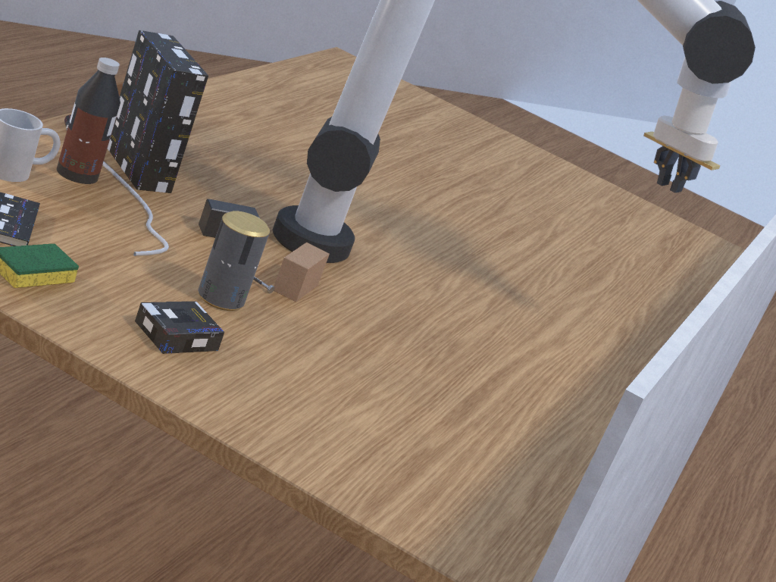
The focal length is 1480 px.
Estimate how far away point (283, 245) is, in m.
2.24
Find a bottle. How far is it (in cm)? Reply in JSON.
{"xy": [91, 126], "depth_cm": 215.1}
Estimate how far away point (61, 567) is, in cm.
274.6
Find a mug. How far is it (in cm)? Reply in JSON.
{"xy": [22, 144], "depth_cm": 209.2}
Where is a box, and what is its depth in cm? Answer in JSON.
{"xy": [301, 271], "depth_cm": 207.5}
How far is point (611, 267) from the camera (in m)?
2.66
